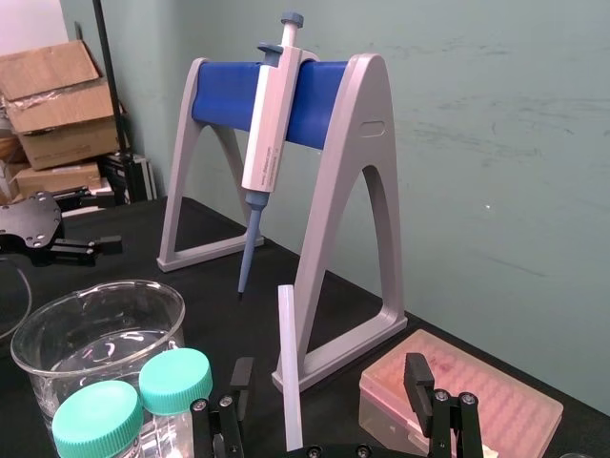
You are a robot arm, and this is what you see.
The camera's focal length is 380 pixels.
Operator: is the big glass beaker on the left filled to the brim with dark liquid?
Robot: no, it isn't
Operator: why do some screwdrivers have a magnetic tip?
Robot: a magnetic tip helps hold steel screws in place so they don't drop while you're starting them.
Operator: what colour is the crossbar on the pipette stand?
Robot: the crossbar is blue.
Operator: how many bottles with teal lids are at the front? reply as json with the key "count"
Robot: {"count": 2}
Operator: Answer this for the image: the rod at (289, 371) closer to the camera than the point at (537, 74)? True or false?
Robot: true
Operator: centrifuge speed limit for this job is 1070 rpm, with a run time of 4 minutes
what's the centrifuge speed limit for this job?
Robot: 1070 rpm
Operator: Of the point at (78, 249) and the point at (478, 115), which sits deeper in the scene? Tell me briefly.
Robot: The point at (478, 115), by depth.
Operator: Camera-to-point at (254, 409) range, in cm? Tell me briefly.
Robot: 31.2 cm.
